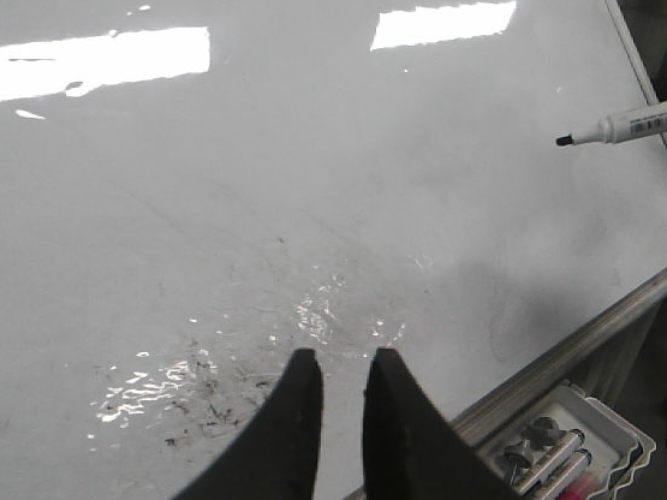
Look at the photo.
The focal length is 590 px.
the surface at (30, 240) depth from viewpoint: 228 mm
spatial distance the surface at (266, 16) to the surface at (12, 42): 128 mm
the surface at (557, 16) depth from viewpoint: 493 mm
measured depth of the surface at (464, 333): 354 mm
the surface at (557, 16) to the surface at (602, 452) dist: 398 mm
